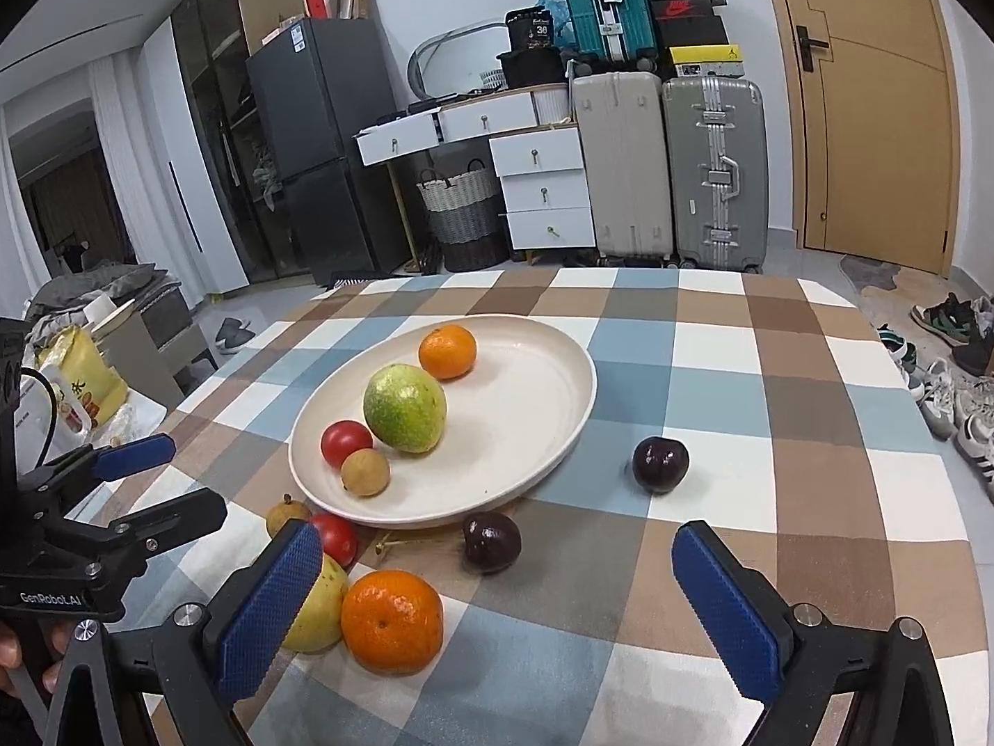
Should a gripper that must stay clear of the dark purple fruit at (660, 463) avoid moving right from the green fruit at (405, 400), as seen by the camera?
yes
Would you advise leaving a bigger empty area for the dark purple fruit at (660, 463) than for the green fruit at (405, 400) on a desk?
no
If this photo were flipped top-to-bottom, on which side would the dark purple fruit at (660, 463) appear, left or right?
right
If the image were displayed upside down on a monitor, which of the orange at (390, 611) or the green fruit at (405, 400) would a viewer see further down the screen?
the green fruit
